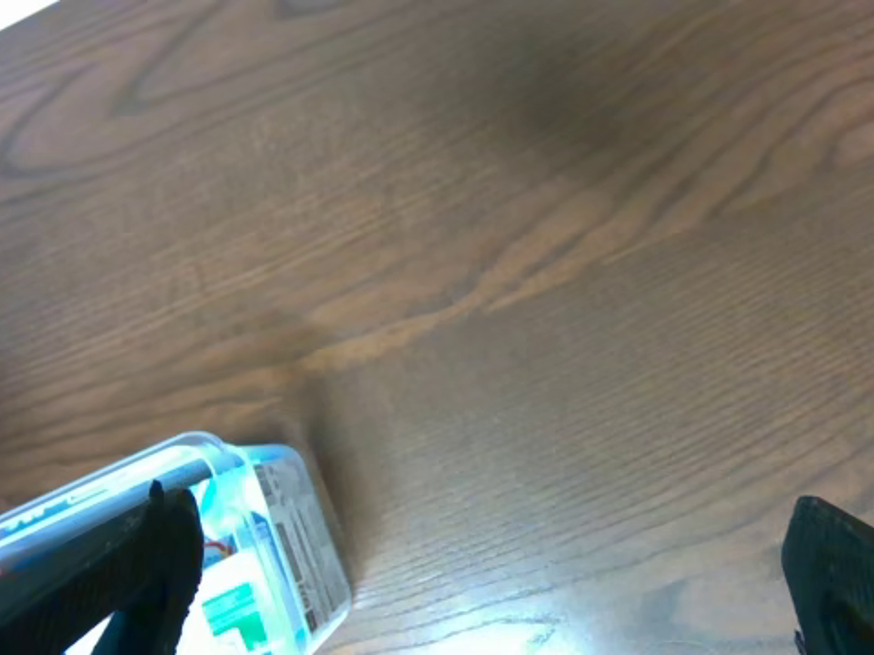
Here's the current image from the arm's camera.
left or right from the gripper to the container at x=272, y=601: left
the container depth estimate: 29.2 centimetres
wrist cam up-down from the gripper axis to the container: down by 17.5 centimetres
